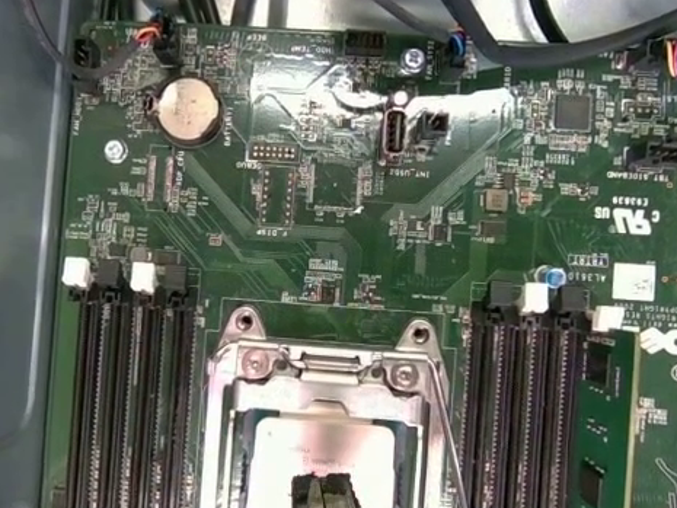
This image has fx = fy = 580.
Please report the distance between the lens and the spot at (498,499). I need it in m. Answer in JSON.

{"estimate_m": 0.183}

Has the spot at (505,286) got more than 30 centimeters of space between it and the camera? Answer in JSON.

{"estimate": false}

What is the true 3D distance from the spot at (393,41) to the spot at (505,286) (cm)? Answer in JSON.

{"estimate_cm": 8.5}

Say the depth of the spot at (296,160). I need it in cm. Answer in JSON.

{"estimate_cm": 18.6}

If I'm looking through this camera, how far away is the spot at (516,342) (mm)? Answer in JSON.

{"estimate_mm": 184}

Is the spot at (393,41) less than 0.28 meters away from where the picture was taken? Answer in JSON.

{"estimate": true}

